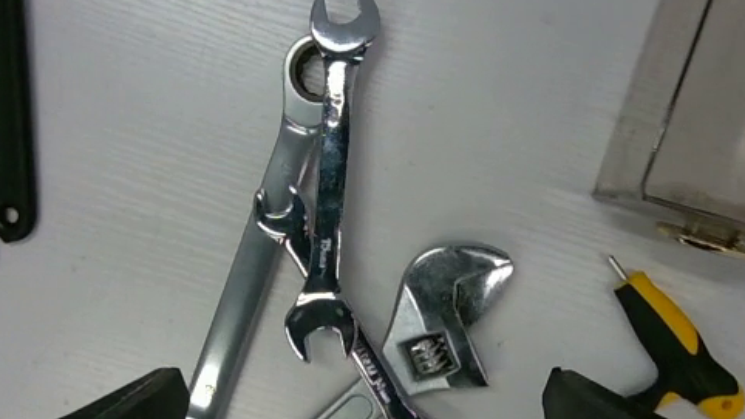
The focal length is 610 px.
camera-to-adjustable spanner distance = 266 millimeters
